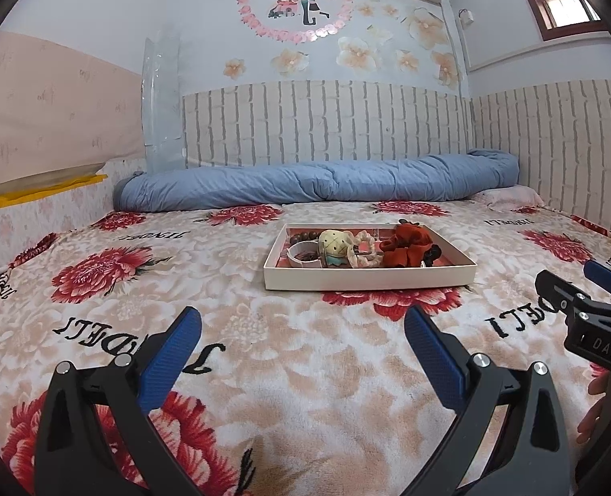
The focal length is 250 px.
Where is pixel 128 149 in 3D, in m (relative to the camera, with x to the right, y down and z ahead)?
(-0.929, -0.512, 0.982)

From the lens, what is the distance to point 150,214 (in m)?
0.910

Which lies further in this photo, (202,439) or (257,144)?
(257,144)

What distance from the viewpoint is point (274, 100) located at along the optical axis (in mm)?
1182

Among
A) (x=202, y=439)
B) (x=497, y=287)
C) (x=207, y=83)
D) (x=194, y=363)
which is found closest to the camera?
(x=202, y=439)

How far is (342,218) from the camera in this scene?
718mm

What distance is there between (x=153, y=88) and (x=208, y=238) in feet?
4.120

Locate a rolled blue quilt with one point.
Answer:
(313, 184)

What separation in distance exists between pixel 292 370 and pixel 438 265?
326mm

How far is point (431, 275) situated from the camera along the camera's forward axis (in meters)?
0.327

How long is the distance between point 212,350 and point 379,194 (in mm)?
867

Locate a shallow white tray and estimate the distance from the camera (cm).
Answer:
(365,279), 33.3 cm

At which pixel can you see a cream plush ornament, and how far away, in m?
(333,246), 0.427 m

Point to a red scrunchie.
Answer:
(407,244)

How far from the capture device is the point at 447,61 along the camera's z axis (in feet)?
3.527

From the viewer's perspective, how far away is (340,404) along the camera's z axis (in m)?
0.172

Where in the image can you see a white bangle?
[303,255]

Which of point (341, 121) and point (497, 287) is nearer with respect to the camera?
point (497, 287)

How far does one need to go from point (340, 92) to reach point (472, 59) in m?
1.010

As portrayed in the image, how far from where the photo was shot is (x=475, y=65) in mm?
979

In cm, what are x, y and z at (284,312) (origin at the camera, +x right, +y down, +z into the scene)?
(-2.6, 8.1, 30.3)

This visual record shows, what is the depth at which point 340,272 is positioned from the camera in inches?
13.04
